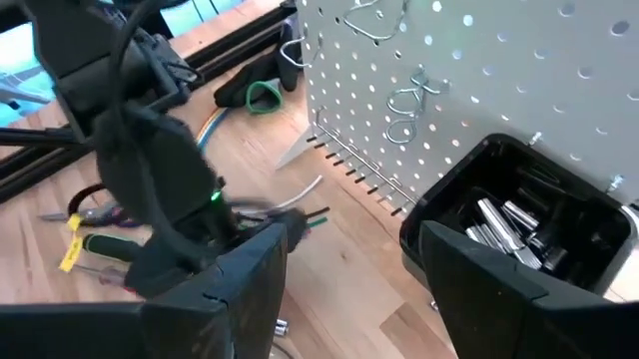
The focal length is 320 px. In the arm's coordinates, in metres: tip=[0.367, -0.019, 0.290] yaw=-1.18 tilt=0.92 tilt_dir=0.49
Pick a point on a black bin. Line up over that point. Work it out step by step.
Black bin: at (504, 173)
Spot straight below the gripper: (369, 337)
Gap right in the image ≈ 0.110 m
Gap up in the image ≈ 0.092 m
Image right, in the arm's axes = (cos(yaw), sin(yaw)) = (cos(-1.18), sin(-1.18)) = (0.381, -0.925)
Image up, in the arm's axes = (-sin(yaw), cos(yaw)) = (0.925, 0.381)
Move = gap right * image right + gap up * image up = 0.110 * (0.381, -0.925) + 0.092 * (0.925, 0.381) = (0.127, -0.067) m
New position = tip + move = (0.367, -0.019) + (0.127, -0.067) = (0.494, -0.086) m
Distance to move = sqrt(0.127^2 + (-0.067)^2) = 0.144 m
Lined up before the move (within 0.02 m)? 0.144 >= 0.02, so no
